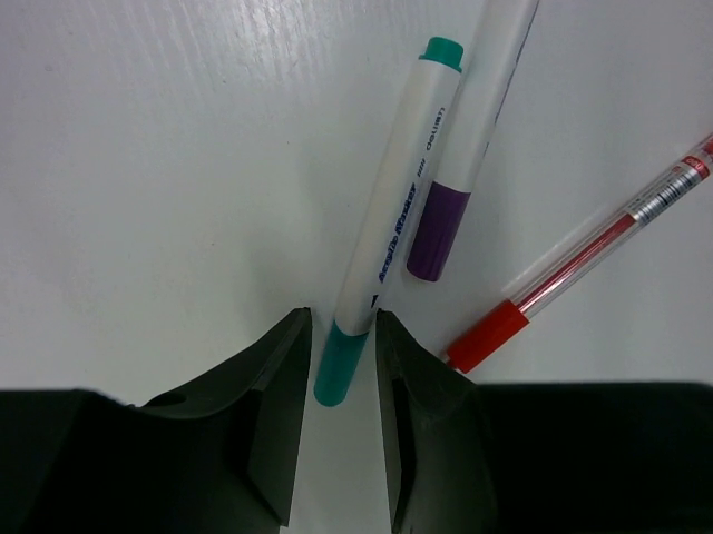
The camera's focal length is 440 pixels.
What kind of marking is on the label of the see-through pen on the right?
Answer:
It has a barcode printed on it.
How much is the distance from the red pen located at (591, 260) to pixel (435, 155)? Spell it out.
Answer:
Three inches.
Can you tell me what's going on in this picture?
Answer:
A dark two-fingered gripper is positioned around the end of one of several pens and markers lying on a pale surface.
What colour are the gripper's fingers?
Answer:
The gripper's fingers are black.
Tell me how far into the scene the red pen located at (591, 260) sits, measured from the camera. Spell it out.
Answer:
Six inches.
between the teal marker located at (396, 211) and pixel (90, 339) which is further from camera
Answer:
Pixel (90, 339).
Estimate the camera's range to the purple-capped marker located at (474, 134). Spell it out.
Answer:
Five inches.
